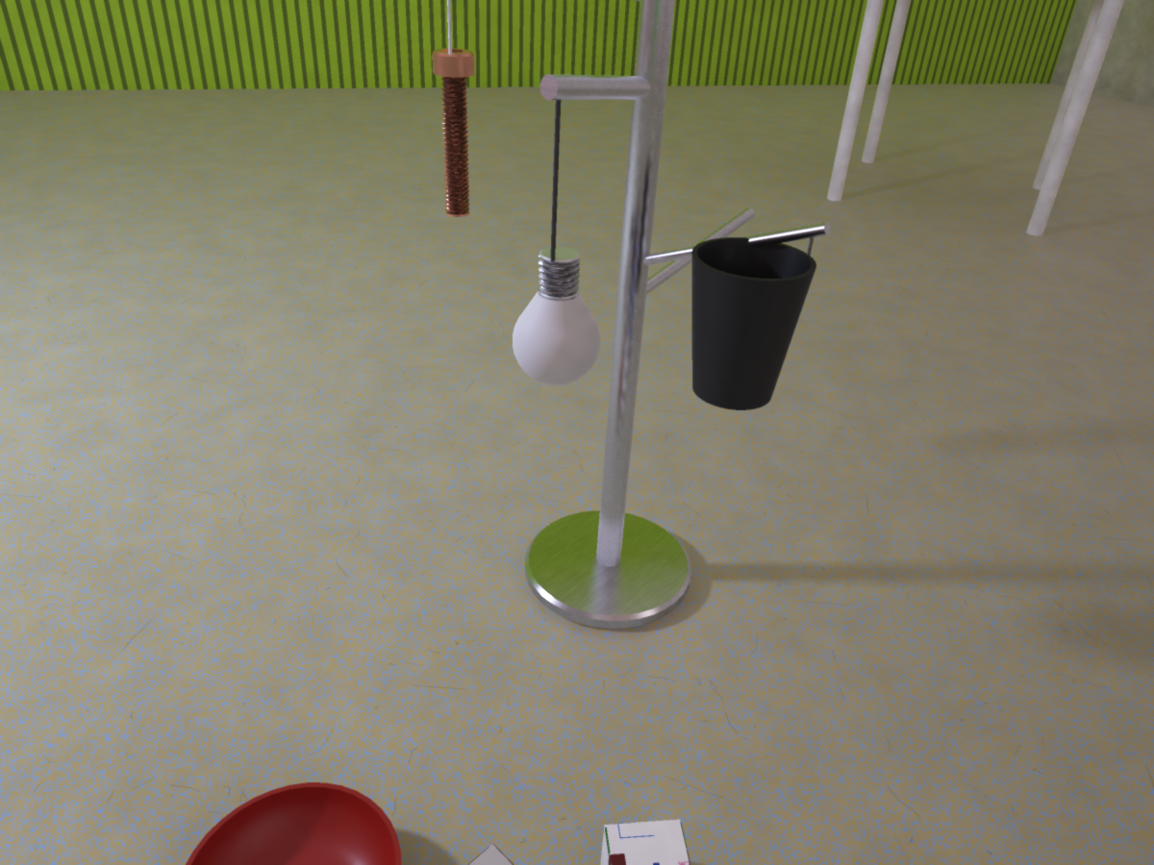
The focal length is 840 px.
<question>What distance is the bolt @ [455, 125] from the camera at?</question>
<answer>25.3 in</answer>
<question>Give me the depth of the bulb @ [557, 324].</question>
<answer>20.4 in</answer>
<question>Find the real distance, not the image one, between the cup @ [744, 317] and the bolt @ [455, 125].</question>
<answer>12.2 in</answer>
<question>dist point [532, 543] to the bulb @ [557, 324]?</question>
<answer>10.3 in</answer>
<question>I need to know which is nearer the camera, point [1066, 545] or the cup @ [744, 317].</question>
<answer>the cup @ [744, 317]</answer>
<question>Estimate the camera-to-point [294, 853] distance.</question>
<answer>19.2 in</answer>
